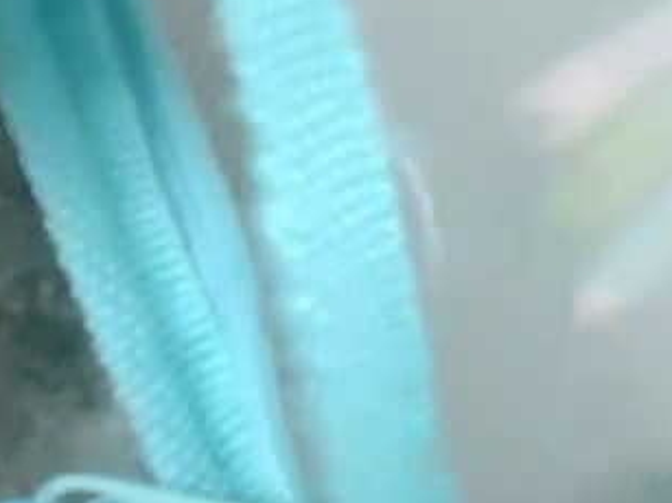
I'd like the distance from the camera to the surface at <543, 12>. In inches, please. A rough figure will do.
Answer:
approximately 8 inches
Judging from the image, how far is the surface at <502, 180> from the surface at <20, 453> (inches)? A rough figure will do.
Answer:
approximately 4 inches
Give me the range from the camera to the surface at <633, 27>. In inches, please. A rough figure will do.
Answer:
approximately 8 inches
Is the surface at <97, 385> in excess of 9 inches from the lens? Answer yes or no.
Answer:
no
